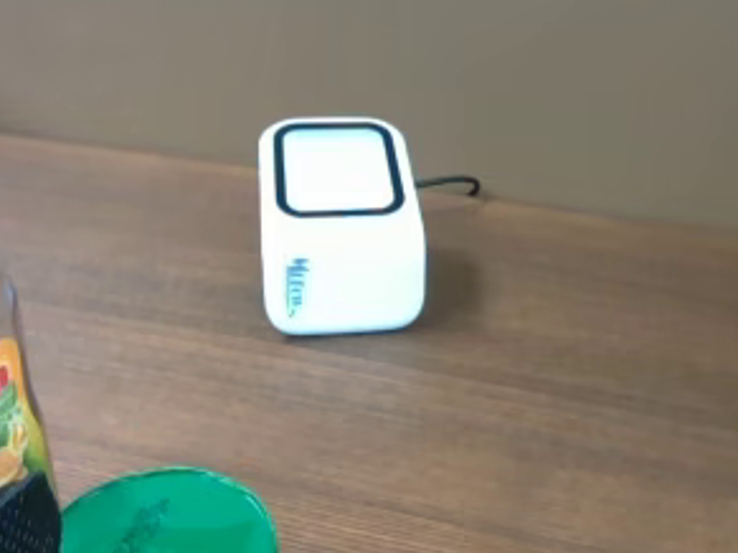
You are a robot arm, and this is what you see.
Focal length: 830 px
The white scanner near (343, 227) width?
That'd be about 85 millimeters.
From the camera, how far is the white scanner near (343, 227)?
Maybe 447 millimeters.
